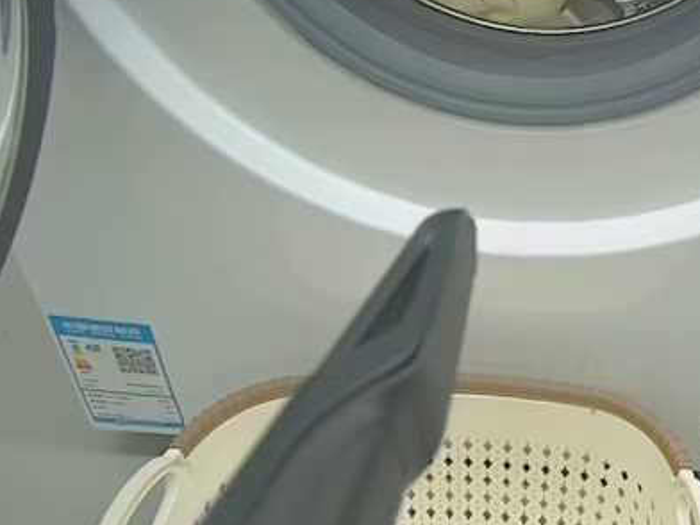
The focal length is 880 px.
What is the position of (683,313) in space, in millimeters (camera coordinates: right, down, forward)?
(188, 35, 490)

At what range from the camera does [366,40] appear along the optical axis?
0.44 metres

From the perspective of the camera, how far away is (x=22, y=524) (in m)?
0.69

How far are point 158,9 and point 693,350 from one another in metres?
0.35

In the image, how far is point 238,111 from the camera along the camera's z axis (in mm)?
490

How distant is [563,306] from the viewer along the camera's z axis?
0.51 metres

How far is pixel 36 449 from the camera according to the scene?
73.3cm

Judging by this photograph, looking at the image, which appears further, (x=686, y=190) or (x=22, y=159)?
(x=686, y=190)

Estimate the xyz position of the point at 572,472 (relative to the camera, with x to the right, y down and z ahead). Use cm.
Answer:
(13.3, 13.0, 54.4)

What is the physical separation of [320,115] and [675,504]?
0.28 metres

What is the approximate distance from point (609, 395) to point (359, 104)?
218 mm

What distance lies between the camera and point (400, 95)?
462 mm

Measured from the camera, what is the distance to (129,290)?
584mm

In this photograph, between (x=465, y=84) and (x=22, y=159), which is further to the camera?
(x=465, y=84)

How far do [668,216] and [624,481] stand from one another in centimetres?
16.6

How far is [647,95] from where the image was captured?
1.373ft

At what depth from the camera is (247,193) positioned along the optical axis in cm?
50.5

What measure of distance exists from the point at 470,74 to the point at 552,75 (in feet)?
0.14

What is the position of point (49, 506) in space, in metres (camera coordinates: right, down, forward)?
(-0.188, 0.156, 0.696)

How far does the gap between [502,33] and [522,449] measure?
0.25 m
